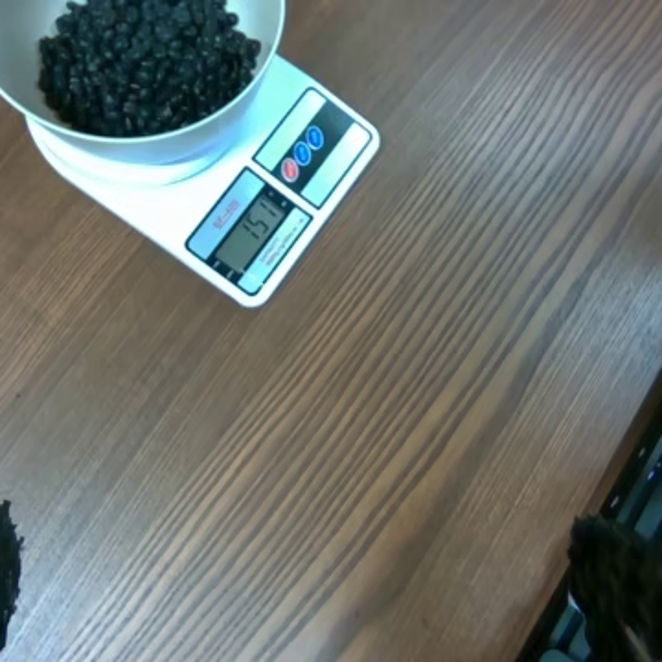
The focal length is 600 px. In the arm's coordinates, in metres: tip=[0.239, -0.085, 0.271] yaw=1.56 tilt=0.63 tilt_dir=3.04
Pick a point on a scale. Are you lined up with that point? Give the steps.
Scale: pixel (236, 208)
Spot straight below the gripper: (278, 461)
Error right in the image ~ -0.030 m
Error up in the image ~ 0.159 m
Image right, in the arm's axes = (cos(yaw), sin(yaw)) = (cos(1.56), sin(1.56)) = (0.011, 1.000)
Image up, in the arm's axes = (-sin(yaw), cos(yaw)) = (-1.000, 0.011)
Move = error right * image right + error up * image up = -0.030 * (0.011, 1.000) + 0.159 * (-1.000, 0.011) = (-0.159, -0.028) m
Target = tip + move = (0.239, -0.085) + (-0.159, -0.028) = (0.080, -0.113) m
Length of the move = sqrt((-0.159)**2 + (-0.028)**2) = 0.161 m
Lined up (within 0.02 m)? 0.161 >= 0.02, so no
